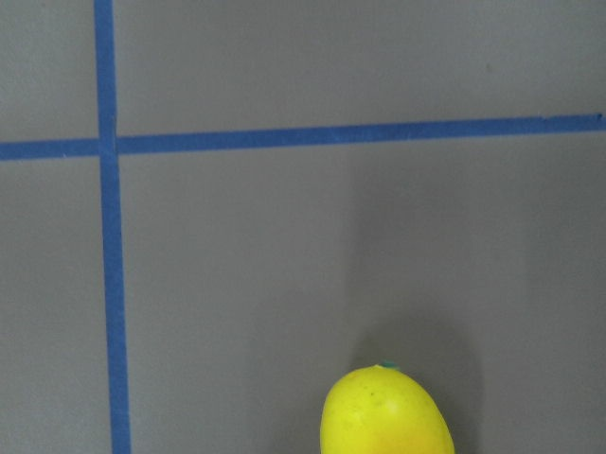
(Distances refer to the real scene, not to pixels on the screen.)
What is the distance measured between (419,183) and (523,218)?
0.057 m

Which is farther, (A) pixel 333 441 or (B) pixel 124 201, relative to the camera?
(B) pixel 124 201

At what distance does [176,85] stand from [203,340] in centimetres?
13.8

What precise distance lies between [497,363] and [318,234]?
4.59 inches

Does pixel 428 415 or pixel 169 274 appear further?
pixel 169 274

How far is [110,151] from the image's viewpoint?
0.236 m

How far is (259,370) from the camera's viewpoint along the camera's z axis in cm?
23.1

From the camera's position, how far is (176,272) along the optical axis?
0.766ft

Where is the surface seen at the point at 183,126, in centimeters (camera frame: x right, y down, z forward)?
(-6.4, -5.5, 23.6)

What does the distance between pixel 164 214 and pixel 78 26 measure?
11.4 centimetres

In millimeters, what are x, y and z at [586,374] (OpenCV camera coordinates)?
(151, 77, 233)

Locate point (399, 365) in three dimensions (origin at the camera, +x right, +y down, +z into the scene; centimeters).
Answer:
(5.1, 7.2, 23.2)

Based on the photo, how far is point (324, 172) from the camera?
0.767ft

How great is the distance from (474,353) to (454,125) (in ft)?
0.399

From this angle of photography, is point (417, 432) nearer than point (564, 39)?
Yes

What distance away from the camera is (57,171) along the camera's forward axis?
236 millimetres

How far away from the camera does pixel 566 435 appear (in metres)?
0.232

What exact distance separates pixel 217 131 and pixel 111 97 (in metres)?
0.060

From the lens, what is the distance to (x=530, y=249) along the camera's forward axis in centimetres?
23.2

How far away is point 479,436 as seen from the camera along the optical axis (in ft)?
0.757

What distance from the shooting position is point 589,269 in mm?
232
